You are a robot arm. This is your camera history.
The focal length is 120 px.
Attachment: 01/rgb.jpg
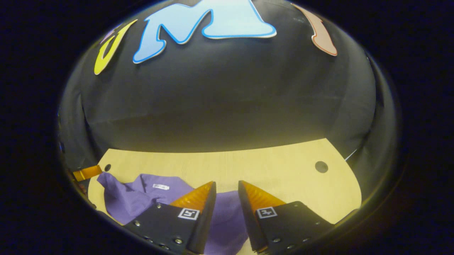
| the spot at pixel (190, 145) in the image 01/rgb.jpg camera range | 355mm |
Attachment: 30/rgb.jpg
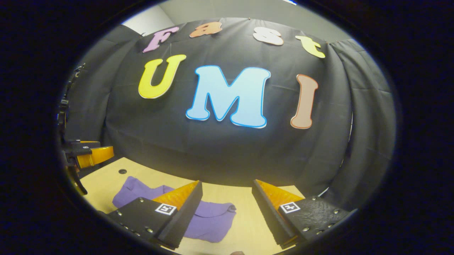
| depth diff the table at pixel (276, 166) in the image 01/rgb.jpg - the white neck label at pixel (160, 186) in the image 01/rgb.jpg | 59mm |
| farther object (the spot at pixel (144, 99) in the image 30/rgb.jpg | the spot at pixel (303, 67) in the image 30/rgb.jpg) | the spot at pixel (144, 99) in the image 30/rgb.jpg |
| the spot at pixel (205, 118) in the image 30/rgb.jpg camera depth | 467mm |
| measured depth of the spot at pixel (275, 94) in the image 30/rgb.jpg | 434mm |
